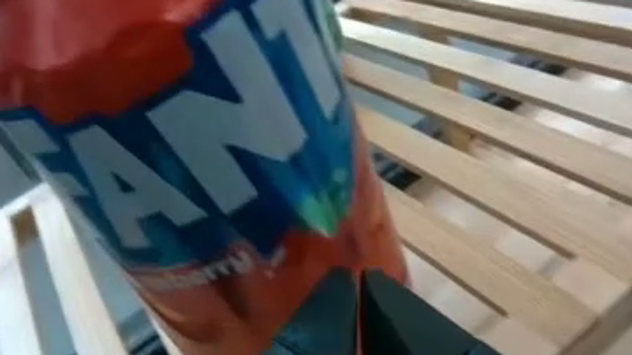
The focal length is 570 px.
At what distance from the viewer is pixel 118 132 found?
102mm

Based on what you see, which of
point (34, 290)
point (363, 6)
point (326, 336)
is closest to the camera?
point (326, 336)

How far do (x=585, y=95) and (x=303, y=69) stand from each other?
14.1 cm

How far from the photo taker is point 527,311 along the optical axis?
15.0 centimetres

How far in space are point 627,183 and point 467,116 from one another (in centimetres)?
6.7

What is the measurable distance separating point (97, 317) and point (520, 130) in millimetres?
167

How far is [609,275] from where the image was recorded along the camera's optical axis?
0.493 ft

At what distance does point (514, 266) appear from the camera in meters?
0.162

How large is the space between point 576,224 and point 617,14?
125 millimetres

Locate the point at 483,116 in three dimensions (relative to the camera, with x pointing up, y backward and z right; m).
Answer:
(0.023, -0.221, 0.064)

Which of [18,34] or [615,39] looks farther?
[615,39]

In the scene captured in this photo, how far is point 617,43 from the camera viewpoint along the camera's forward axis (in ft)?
0.793

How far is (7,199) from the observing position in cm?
259.9

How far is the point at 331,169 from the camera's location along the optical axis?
0.121m

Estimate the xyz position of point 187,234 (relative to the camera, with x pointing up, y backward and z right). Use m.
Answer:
(-0.012, -0.115, -0.026)

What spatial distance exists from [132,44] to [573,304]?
0.123m

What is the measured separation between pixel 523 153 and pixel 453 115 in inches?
1.50

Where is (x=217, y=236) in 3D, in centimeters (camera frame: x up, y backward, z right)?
(-1.2, -11.5, -2.0)

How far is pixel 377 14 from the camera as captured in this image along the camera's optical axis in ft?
1.093

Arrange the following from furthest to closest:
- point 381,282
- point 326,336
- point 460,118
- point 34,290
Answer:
point 34,290 > point 460,118 > point 381,282 > point 326,336

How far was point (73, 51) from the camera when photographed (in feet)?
0.302

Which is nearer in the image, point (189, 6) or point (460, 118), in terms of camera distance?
point (189, 6)

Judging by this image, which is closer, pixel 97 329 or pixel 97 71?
pixel 97 71
